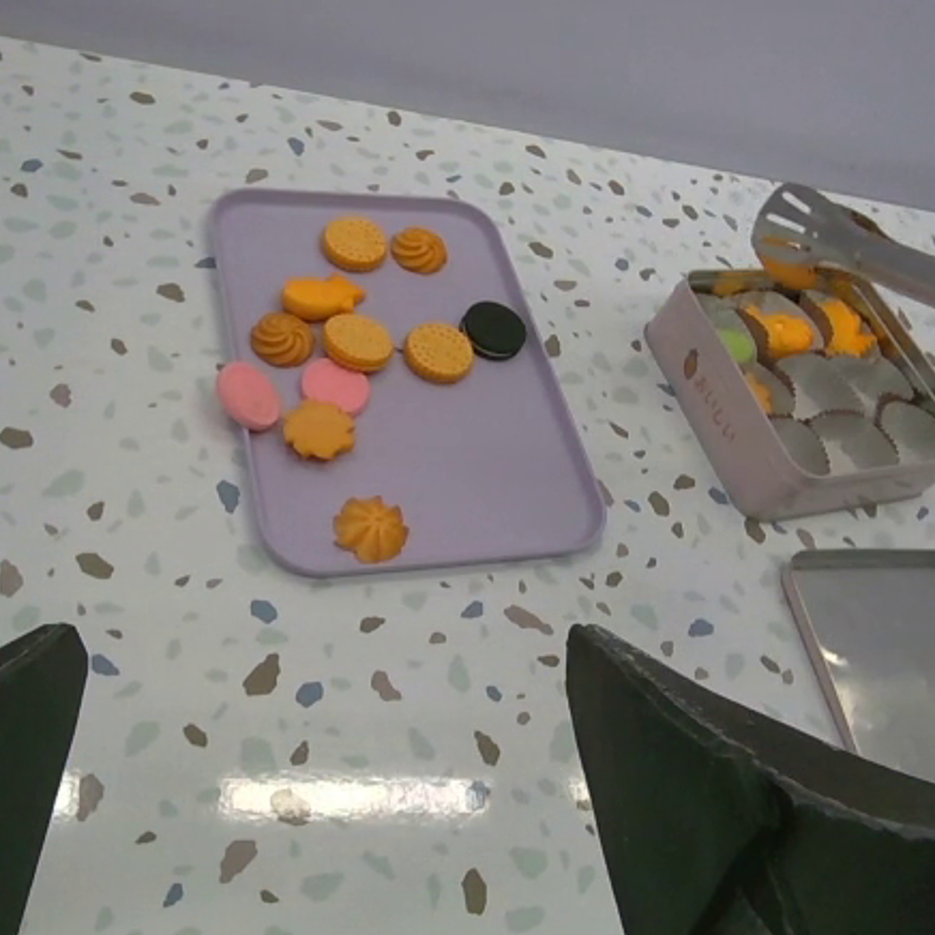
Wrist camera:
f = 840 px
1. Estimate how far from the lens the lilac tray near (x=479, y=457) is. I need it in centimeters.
54 cm
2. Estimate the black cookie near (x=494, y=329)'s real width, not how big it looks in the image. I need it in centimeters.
5 cm
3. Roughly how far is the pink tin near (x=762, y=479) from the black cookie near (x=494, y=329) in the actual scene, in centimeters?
20 cm
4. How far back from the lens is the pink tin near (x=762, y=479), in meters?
0.55 m
